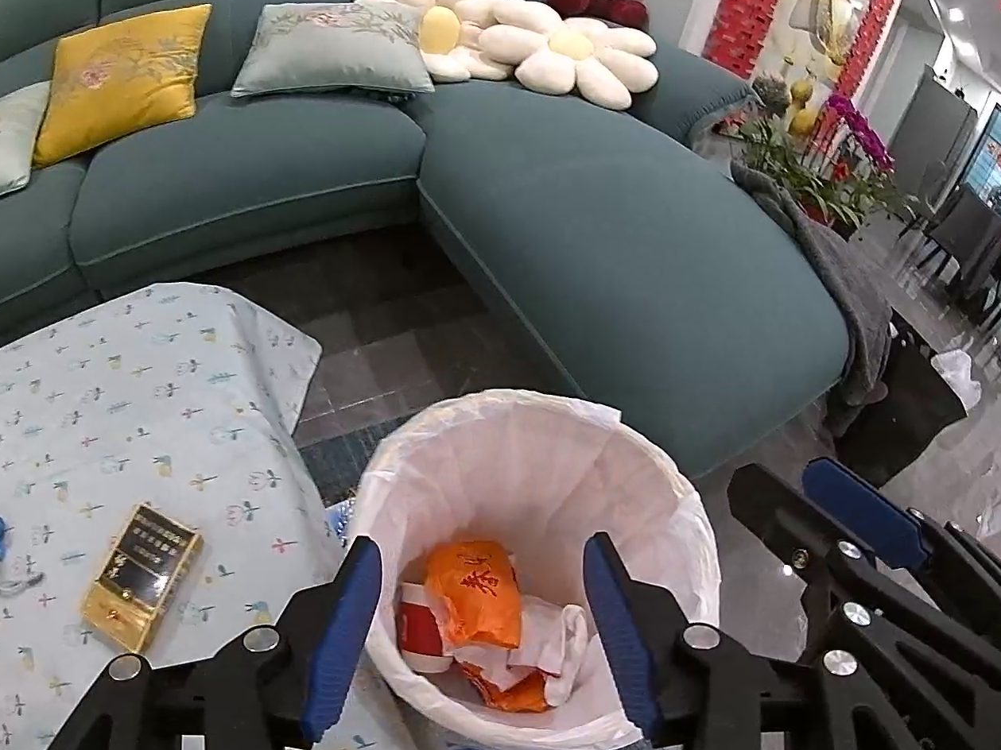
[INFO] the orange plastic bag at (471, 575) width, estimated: 7.6 centimetres
